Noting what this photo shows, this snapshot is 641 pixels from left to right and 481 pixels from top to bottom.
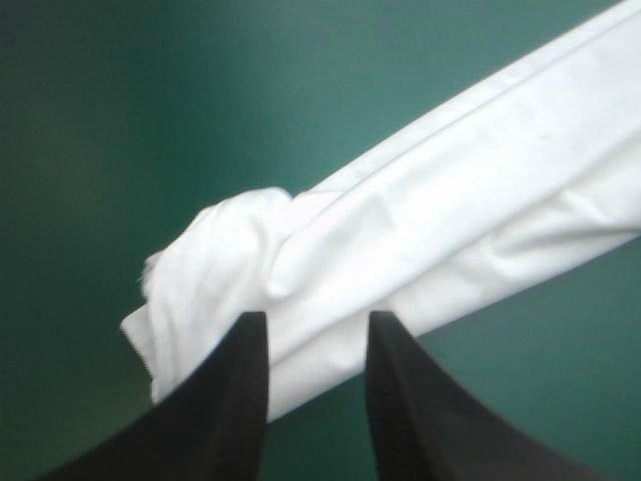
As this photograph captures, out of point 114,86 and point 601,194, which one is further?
point 114,86

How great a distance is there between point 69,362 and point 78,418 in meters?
0.033

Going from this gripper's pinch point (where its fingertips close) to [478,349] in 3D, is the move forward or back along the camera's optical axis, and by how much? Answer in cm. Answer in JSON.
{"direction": "forward", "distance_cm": 16.9}

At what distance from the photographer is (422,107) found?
31.6 cm

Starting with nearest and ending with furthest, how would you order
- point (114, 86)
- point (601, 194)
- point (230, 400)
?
point (230, 400) < point (601, 194) < point (114, 86)

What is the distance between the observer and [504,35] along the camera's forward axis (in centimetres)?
31.9

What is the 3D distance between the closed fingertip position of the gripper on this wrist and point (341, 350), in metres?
0.155

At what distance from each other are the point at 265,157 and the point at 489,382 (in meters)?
0.189

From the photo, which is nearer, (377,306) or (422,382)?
(422,382)

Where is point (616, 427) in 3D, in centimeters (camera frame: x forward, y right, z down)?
(27.6, 16.6, 11.7)

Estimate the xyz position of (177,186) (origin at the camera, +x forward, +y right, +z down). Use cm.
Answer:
(31.9, -8.9, -1.9)

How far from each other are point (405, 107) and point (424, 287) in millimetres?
115

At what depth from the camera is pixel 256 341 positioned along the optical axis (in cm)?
10.0

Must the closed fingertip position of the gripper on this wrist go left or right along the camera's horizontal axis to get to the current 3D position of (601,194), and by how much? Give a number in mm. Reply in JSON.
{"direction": "right", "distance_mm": 156}

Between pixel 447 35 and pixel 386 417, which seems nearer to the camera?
pixel 386 417

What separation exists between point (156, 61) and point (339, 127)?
13.2 centimetres

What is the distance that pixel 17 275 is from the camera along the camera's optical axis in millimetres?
317

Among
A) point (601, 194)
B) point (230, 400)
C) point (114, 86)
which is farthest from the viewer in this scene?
point (114, 86)

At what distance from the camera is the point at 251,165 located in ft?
1.043

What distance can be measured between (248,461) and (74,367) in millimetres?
254

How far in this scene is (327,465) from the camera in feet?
0.926

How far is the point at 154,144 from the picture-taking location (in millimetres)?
326

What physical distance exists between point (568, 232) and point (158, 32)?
0.289 m

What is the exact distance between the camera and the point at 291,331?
0.260 m

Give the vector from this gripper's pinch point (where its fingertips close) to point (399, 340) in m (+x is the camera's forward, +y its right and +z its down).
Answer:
(-0.020, 0.015, -0.007)

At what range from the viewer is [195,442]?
0.218 feet

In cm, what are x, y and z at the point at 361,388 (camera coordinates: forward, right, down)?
(28.5, 2.6, 9.9)
